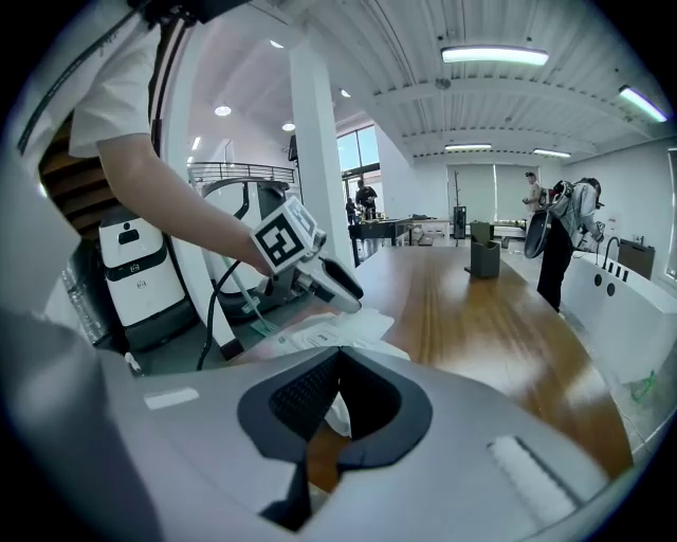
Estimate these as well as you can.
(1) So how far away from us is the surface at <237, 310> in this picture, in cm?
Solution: 98.4 cm
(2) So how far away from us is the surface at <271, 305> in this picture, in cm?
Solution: 119.6 cm
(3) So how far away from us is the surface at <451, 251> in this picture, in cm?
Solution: 69.7 cm
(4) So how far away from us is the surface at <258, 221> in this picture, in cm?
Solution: 106.3 cm
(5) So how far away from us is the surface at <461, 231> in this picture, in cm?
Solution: 401.2 cm
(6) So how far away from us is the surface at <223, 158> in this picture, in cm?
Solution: 452.6 cm
